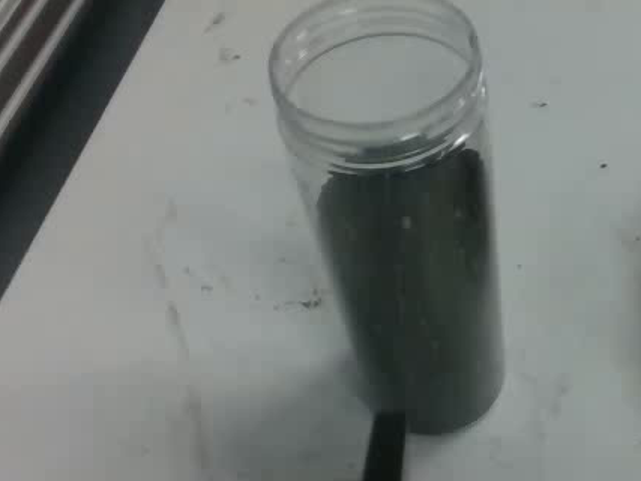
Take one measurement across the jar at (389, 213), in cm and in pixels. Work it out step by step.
Actual size ~ 5.9 cm
Opposite edges: (313, 227), (490, 195)
Size in pixels = sqrt((490 - 313)**2 + (227 - 195)**2) = 180 px
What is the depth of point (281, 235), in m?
0.461
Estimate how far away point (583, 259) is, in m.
0.437
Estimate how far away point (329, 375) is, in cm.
40.9
